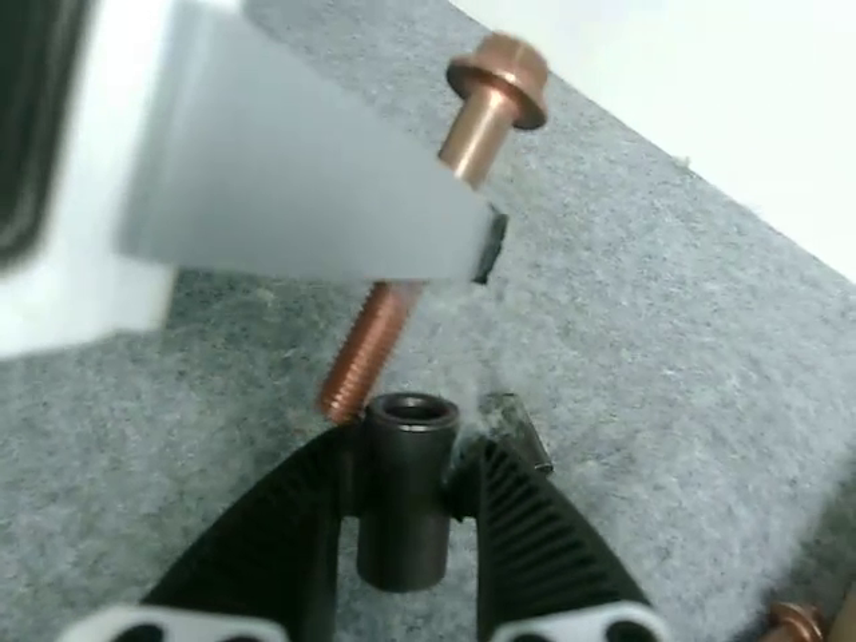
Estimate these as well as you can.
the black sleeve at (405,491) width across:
0.017 m
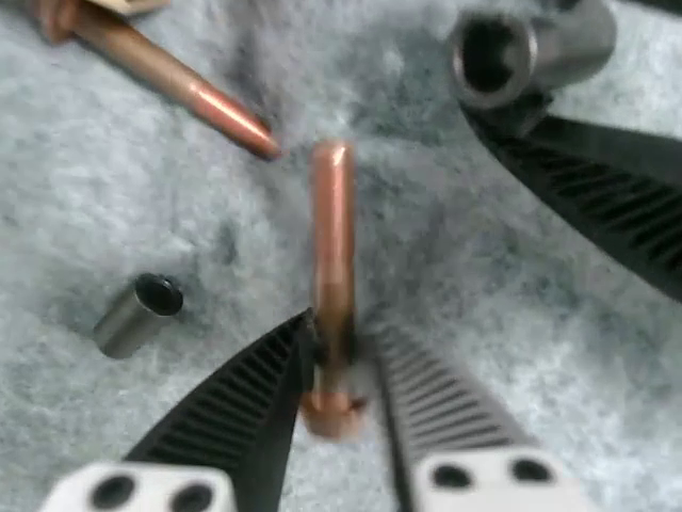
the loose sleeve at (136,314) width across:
0.018 m
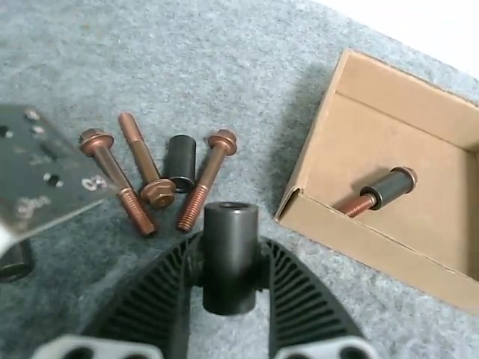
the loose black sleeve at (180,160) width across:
0.020 m
